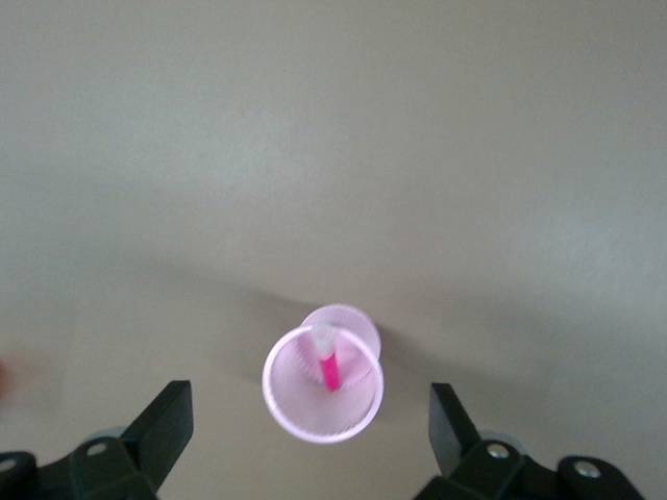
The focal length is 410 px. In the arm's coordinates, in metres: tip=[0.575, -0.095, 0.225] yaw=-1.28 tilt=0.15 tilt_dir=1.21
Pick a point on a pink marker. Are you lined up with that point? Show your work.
Pink marker: pixel (323, 333)
Where the gripper would land: (351, 326)
Gap right in the picture ≈ -0.015 m
Gap up in the picture ≈ 0.006 m
Picture right, in the arm's axes = (cos(yaw), sin(yaw)) = (cos(-1.28), sin(-1.28)) = (0.287, -0.958)
Picture up, in the arm's axes = (-sin(yaw), cos(yaw)) = (0.958, 0.287)
Move = gap right × picture right + gap up × picture up = -0.015 × (0.287, -0.958) + 0.006 × (0.958, 0.287) = (0.001, 0.016) m
Goal = tip + move = (0.575, -0.095) + (0.001, 0.016) = (0.576, -0.079) m
Length of the move = √(0.001² + 0.016²) = 0.016 m
Lined up (within 0.02 m)? 0.016 < 0.02, so yes
